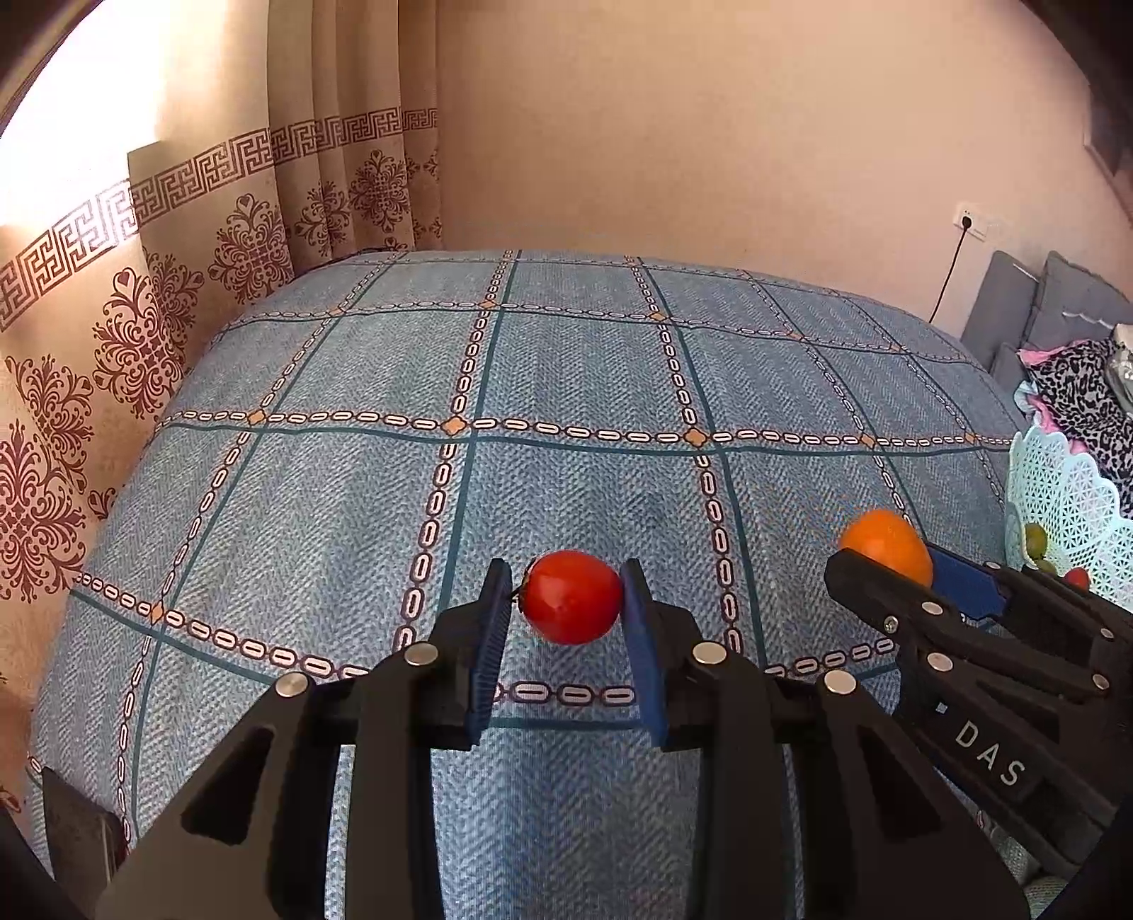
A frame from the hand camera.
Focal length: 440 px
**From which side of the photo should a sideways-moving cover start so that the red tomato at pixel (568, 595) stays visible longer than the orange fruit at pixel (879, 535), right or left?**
right

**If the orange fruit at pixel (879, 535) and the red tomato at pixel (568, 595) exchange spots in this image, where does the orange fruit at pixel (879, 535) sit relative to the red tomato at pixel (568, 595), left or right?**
left

